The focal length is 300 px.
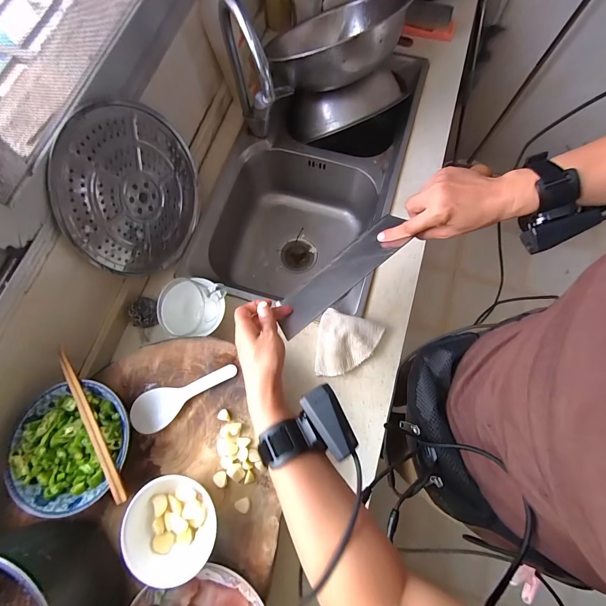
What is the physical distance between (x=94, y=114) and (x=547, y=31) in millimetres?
1373

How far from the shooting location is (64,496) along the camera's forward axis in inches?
16.63

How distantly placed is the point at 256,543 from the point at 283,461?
25.2 cm

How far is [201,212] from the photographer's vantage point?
2.247 ft

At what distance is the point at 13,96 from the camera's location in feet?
1.853

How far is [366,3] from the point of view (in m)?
0.721

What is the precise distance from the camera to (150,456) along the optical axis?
1.532 feet

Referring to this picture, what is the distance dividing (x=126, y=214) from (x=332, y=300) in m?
0.394

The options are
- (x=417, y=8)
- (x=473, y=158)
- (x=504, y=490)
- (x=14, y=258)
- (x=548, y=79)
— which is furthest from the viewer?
(x=473, y=158)

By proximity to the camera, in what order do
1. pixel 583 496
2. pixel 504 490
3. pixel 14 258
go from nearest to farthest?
pixel 583 496
pixel 504 490
pixel 14 258

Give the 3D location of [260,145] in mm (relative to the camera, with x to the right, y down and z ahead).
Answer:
(-107, -391, 754)

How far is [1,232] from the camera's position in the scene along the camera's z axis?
37.9 centimetres

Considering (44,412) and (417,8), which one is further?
(417,8)

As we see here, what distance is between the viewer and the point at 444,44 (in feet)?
2.633

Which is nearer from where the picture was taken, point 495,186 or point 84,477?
point 495,186

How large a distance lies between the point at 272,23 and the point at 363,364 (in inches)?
37.92

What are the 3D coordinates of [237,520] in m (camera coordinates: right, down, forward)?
(-0.094, 0.313, 0.438)

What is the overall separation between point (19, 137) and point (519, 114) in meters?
1.575

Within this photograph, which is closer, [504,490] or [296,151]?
[504,490]

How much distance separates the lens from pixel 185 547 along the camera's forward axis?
15.98 inches

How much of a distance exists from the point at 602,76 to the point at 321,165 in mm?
1080

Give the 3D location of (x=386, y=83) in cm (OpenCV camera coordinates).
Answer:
(20.0, -52.8, 73.0)

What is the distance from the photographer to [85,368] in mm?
556
